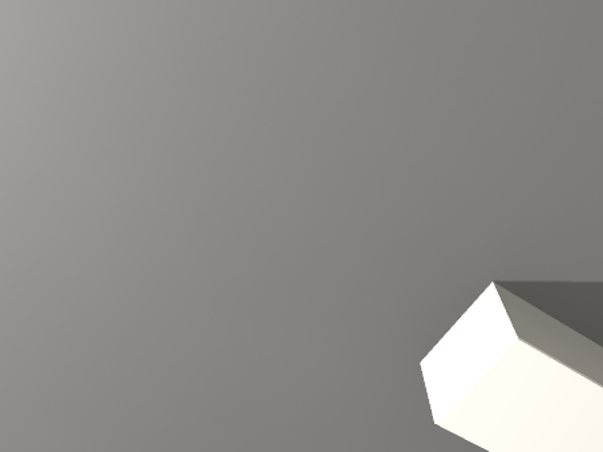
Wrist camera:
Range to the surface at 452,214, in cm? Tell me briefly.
Relative to the camera, the surface at 452,214 sits at a depth of 20.7 centimeters.
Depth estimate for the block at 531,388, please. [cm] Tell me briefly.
Measured from the camera, the block at 531,388 is 20.2 centimeters away.
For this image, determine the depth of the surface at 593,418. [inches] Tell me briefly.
From the lens, the surface at 593,418 is about 8.1 inches away.
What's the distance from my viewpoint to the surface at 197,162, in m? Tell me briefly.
The distance between the lens and the surface at 197,162 is 0.199 meters.
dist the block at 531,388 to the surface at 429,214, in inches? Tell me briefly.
The straight-line distance between the block at 531,388 and the surface at 429,214 is 2.2 inches.
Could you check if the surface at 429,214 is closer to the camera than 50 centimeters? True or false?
True
